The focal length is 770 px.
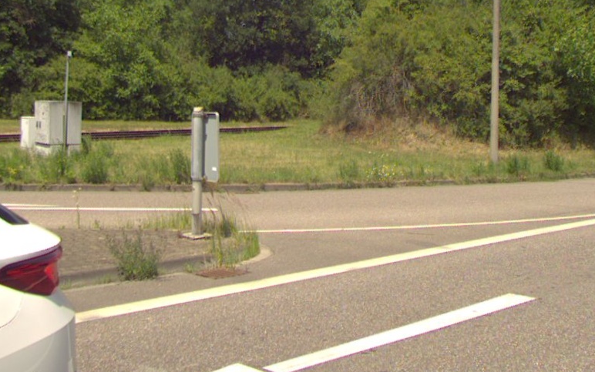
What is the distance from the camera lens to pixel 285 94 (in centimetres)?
5040

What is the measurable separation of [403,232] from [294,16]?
4529cm

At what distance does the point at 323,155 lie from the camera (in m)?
21.8

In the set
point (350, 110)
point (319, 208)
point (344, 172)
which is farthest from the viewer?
point (350, 110)

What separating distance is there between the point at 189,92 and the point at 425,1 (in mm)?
18740

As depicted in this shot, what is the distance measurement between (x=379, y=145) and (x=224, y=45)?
3119cm

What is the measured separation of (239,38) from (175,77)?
1093cm

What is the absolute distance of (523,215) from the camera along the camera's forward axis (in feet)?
39.8

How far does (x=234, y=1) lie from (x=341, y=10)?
329 inches

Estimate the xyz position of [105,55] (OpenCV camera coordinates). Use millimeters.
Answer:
(-10788, -6959, 41750)

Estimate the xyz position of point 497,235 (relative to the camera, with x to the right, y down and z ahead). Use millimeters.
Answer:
(2540, 590, 10071)

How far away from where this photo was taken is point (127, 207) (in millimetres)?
12001

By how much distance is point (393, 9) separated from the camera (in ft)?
97.0

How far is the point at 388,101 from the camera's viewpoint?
2828 centimetres

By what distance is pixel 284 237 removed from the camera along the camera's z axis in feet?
31.3

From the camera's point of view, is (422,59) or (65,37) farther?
(65,37)

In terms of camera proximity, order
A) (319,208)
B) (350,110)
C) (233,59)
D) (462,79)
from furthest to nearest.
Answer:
(233,59)
(350,110)
(462,79)
(319,208)

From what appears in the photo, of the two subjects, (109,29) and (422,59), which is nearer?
(422,59)

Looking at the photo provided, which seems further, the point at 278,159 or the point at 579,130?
the point at 579,130

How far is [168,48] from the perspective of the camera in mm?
54389

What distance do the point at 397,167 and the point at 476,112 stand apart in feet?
28.6

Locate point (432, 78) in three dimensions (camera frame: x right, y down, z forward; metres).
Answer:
(4.58, -3.51, 26.25)

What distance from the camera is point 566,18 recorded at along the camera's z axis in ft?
95.3
